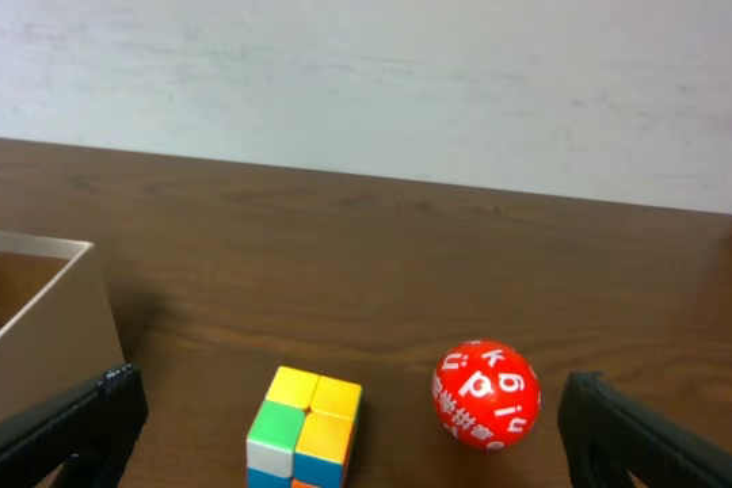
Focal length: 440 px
Can you tell me if the red lettered ball is right or left of the colour cube seen at column 300, row 438 in this shot?
=> right
If the gripper has to reach the colour cube seen at column 300, row 438, which way should it move vertically in the image, up or down?
=> down
Advancing 6 centimeters: do the gripper fingertips pass the colour cube seen at column 300, row 438?
=> no
